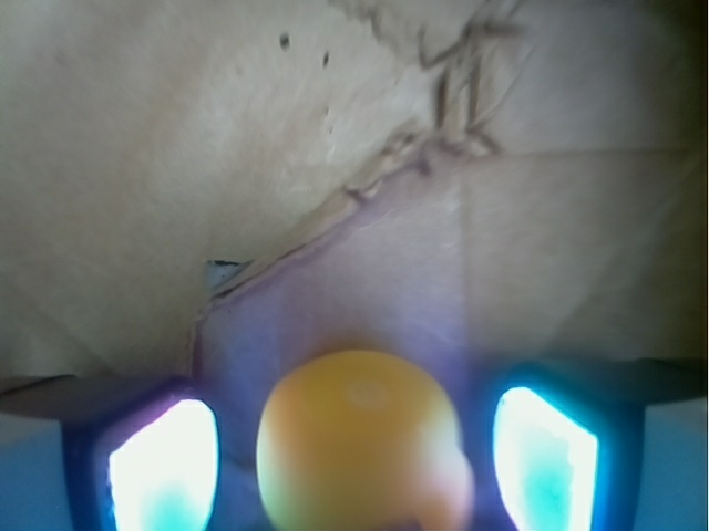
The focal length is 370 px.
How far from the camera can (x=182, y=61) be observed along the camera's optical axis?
66 millimetres

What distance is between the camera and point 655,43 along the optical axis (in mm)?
66

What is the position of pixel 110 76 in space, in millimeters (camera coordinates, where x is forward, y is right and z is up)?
(66, -43, 37)

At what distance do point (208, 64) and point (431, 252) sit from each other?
0.056 m

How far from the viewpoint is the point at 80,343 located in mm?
72

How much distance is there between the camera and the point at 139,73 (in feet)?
0.217

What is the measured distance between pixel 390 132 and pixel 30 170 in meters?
0.071

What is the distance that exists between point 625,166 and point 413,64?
48 millimetres

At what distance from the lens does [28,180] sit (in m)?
0.067

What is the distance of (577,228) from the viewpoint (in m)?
0.072

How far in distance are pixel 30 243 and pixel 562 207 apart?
107 millimetres

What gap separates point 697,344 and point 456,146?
0.071 m

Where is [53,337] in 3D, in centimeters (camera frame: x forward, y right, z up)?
(7.2, -5.9, -1.4)

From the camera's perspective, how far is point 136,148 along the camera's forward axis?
2.68 inches

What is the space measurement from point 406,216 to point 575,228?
0.115ft

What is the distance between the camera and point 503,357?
0.246 feet

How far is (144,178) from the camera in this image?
6.9cm

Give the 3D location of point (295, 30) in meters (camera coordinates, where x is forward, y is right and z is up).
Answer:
(0.067, -0.008, 0.045)
